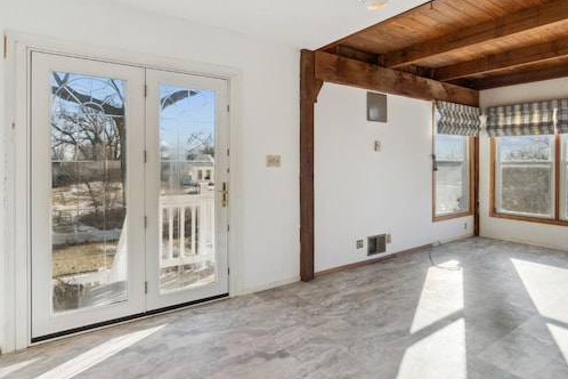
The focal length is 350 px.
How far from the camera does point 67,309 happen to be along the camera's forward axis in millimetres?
2654

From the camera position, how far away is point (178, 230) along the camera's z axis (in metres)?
3.07

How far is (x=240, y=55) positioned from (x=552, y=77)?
4.60 meters

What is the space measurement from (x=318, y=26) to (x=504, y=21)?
177 centimetres

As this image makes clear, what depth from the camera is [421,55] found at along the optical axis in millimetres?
3893

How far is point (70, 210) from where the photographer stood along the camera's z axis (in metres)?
2.61

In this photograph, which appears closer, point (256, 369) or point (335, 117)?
point (256, 369)

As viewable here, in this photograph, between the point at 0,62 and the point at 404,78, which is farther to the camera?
the point at 404,78

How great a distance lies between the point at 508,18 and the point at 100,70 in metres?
3.57

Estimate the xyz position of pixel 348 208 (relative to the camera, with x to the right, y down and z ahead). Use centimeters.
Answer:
(78, 22, 420)

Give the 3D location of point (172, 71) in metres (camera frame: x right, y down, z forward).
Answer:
(-0.94, -1.01, 2.93)

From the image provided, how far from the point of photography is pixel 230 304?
3.21 meters

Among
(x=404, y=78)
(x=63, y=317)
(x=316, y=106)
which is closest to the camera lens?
(x=63, y=317)

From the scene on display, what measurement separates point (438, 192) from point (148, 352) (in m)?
4.58

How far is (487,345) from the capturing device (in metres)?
2.44

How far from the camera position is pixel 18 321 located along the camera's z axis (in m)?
2.46

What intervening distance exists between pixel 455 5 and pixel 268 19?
1631mm

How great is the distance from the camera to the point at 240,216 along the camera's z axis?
334cm

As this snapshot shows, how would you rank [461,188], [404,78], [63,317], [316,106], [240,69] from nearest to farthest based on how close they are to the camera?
[63,317]
[240,69]
[316,106]
[404,78]
[461,188]

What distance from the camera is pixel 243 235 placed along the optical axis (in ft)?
11.1

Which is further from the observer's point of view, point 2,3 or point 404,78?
point 404,78

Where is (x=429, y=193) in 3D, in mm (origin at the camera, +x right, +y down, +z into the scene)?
(2188, 51, 5194)

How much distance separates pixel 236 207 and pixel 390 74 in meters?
2.73
